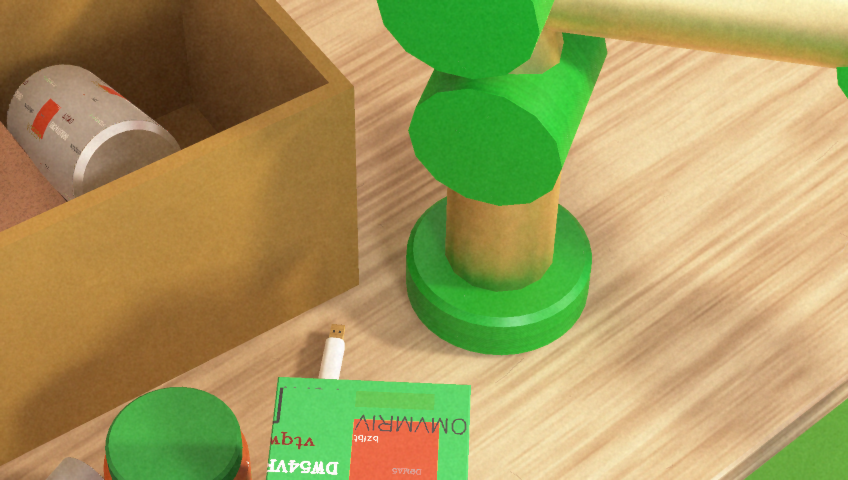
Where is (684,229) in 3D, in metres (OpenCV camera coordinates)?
(0.164, -0.007, 1.153)

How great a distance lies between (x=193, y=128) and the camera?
120.1 cm

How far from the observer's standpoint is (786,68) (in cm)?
124.9

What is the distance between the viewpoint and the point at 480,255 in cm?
105.3

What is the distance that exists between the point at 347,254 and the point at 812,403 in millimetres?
287

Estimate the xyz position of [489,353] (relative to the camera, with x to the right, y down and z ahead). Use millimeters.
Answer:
(39, 67, 1082)

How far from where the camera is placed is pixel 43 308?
964 millimetres

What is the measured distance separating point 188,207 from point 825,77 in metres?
0.487

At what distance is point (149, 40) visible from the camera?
1.156m

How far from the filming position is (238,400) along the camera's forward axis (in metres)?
1.064

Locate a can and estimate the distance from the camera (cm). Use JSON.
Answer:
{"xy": [83, 130], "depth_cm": 100.8}

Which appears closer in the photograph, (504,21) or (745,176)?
(504,21)

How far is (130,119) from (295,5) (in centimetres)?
30.4

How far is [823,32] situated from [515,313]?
0.242m

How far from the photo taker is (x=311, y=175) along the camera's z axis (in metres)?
1.022

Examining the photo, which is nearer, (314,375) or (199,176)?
(199,176)

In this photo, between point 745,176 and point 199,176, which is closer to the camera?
point 199,176

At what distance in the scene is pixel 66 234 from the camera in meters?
0.936
